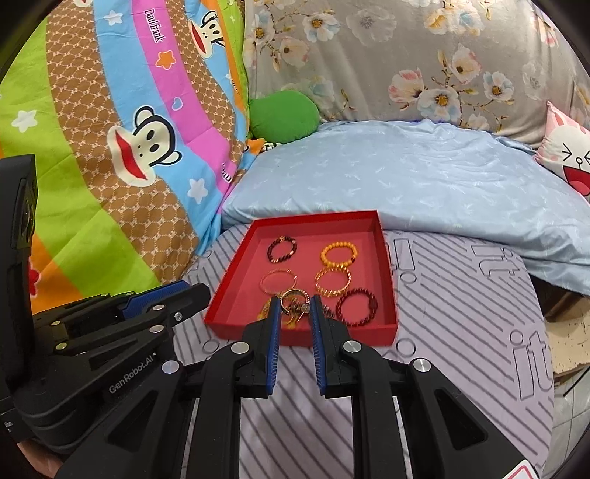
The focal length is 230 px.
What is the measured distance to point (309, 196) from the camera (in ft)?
1.65

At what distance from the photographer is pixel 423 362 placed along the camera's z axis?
0.06 m

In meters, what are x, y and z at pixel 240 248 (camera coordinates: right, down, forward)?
(-0.096, 0.001, 0.390)

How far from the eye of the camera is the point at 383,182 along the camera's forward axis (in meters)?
0.50

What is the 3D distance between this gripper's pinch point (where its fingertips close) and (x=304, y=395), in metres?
0.16

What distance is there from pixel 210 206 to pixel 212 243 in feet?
0.31

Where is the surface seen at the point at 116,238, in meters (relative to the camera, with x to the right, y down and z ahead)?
(-0.339, -0.018, 0.333)

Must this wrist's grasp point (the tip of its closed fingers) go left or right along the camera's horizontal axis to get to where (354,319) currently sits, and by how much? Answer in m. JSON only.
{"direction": "right", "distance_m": 0.077}

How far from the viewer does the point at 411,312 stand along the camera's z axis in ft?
0.89

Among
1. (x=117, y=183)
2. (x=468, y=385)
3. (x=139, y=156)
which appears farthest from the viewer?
(x=139, y=156)

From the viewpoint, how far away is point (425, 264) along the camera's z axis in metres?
0.33

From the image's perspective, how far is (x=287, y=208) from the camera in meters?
0.49

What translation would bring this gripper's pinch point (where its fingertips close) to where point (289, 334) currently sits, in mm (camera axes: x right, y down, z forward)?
(-9, 63, 122)

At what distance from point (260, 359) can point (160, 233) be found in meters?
0.43

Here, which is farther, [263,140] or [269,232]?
[263,140]

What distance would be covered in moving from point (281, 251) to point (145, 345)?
1.198 ft

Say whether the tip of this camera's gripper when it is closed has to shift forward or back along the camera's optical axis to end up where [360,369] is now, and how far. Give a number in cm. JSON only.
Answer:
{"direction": "back", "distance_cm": 6.4}

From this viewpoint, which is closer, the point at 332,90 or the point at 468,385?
the point at 468,385

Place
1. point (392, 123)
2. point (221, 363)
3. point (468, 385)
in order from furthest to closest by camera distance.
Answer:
point (392, 123)
point (468, 385)
point (221, 363)

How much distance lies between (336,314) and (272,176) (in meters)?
0.47

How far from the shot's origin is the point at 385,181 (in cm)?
50.1

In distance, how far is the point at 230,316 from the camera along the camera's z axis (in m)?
0.33

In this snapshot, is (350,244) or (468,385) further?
(350,244)

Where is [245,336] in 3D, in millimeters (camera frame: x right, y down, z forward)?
(-21, 37, 89)

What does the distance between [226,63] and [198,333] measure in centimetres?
83.3

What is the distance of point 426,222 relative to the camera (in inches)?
14.81

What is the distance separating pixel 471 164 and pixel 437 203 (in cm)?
32.4
